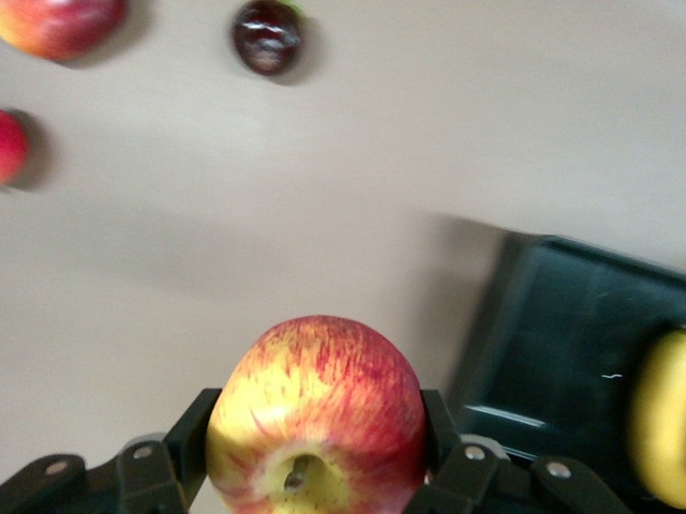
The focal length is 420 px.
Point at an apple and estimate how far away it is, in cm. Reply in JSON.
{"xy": [317, 423], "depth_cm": 11.1}
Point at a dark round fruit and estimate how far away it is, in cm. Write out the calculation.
Pixel: (265, 31)
Edges: (233, 38), (301, 38)
Apparent span = 301 − 233 = 68 px
True span ≈ 5.7 cm
Depth = focal length × true span / apparent span = 420 × 5.7 / 68 = 35.2 cm
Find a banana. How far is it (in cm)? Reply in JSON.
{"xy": [658, 398], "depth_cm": 37.5}
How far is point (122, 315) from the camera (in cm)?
44.5
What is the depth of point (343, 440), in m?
0.111
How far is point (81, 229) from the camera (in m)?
0.429
